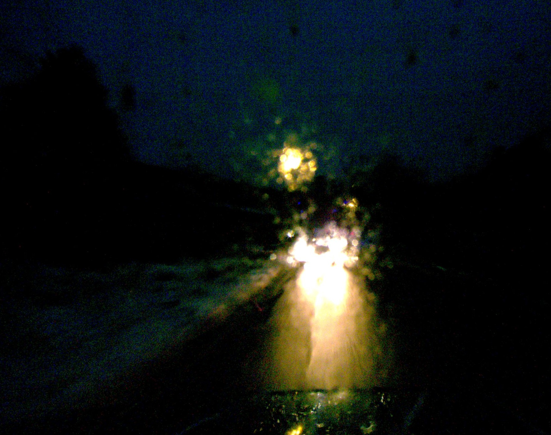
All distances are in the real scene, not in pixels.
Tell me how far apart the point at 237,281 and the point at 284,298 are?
342cm

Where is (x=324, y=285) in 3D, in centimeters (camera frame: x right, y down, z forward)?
(153, 216, 955)

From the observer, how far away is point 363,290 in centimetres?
886

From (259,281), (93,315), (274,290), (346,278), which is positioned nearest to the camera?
(93,315)

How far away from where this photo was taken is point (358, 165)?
3248 cm

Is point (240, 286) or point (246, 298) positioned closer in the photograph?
point (246, 298)

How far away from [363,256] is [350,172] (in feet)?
46.7

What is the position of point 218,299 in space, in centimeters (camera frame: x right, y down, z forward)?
(-146, 215, 825)

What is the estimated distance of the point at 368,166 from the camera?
107ft

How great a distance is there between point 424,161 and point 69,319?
3032 centimetres

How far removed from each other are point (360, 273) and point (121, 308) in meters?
8.83

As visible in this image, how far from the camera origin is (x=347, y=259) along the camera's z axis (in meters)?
19.7

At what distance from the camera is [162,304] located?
27.5 feet

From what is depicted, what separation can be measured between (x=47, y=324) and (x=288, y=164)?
644 inches

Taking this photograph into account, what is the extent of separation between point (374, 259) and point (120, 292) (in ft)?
51.6

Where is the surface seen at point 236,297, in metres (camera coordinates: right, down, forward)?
(-1.00, 2.09, 8.18)

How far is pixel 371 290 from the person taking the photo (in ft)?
29.0

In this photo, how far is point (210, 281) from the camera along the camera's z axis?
11.5 m

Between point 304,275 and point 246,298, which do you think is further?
point 304,275

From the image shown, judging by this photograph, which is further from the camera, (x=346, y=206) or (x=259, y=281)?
(x=346, y=206)

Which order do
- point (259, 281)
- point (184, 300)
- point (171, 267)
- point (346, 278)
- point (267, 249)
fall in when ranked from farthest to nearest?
point (267, 249), point (171, 267), point (346, 278), point (259, 281), point (184, 300)

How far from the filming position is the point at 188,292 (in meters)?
9.84

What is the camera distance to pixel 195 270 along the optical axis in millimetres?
15334
